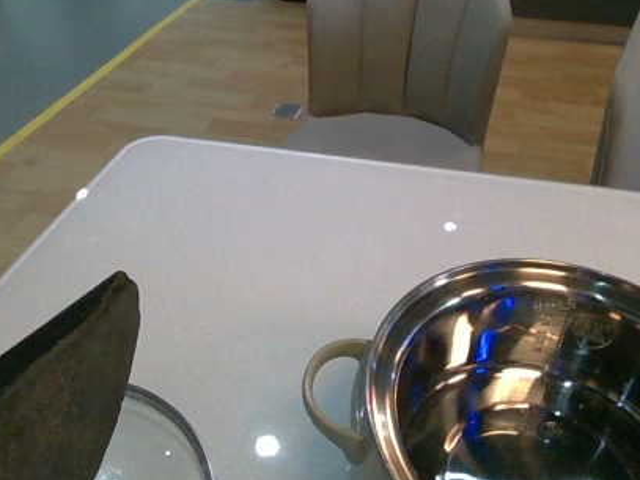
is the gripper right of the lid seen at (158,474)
Yes.
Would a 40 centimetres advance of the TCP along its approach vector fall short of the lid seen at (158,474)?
No.
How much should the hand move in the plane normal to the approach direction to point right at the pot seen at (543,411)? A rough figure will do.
Aligning the claw with the pot seen at (543,411) in the tool frame takes 13 centimetres right and 29 centimetres down.
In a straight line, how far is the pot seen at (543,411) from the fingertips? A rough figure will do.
The fingertips are 39 centimetres from the pot seen at (543,411).
